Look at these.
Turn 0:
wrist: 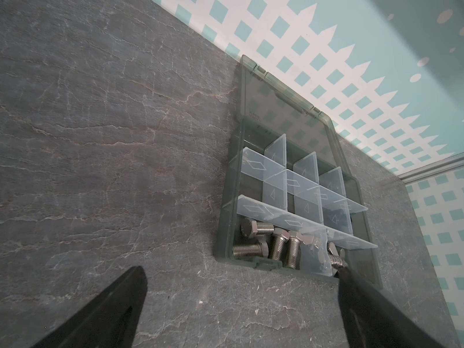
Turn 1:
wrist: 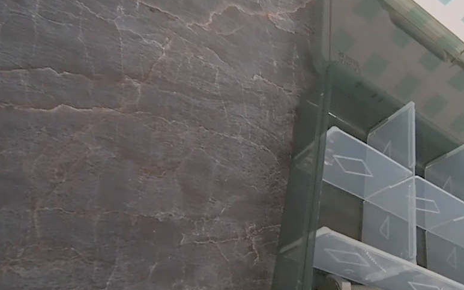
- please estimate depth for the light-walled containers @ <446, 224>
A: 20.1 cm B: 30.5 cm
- B
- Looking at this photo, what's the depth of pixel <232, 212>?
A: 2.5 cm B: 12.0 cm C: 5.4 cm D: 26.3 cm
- D
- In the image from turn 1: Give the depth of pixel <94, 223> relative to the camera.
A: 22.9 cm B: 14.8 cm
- A
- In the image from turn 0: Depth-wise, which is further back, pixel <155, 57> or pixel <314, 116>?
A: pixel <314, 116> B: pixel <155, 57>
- A
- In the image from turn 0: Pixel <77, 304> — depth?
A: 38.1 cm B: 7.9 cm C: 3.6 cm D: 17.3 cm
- D
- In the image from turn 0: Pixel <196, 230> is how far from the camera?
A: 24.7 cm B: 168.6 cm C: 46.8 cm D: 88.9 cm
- A
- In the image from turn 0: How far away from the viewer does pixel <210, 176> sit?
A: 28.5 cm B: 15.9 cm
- A
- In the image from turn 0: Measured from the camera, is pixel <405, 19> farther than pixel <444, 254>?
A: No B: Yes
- A
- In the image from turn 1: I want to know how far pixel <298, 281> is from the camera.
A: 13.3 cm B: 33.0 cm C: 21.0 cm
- C
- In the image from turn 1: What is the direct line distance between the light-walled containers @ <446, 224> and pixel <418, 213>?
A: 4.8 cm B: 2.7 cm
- B
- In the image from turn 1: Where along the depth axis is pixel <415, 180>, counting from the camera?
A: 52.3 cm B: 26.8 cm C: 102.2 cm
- B
